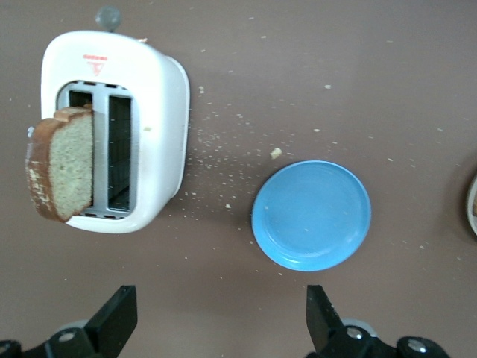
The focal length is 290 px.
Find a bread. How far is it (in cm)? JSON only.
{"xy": [60, 148], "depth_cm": 26.0}
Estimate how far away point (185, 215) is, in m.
0.504
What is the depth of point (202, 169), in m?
0.484
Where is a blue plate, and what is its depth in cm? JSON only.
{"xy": [311, 210], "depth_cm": 49.8}
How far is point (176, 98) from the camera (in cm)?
36.6
